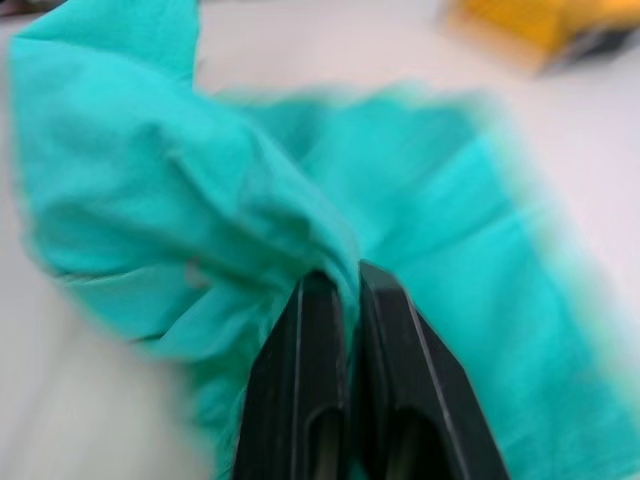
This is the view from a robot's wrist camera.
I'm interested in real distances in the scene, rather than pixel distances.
Next, the distance between the point at column 391, row 314 and the point at column 399, row 343.
=> 0.006 m or so.
What's the z-distance of the point at column 317, row 296 from the camera?
=> Close to 0.070 m.
Tell me the distance from the viewpoint to the point at column 263, row 363.
=> Its depth is about 0.064 m.
How far away does the point at column 256, row 394 sit from the point where this was shot?
=> Maybe 0.061 m.
0.04 m: is the point at column 385, row 296 farther than that from the camera? Yes or no?
=> Yes
Not the pixel distance, the real one: how far is the point at column 451, row 377 from the point at column 385, row 296?
=> Roughly 0.017 m.
Say the depth of the point at column 399, row 343.
=> It's roughly 0.064 m from the lens.
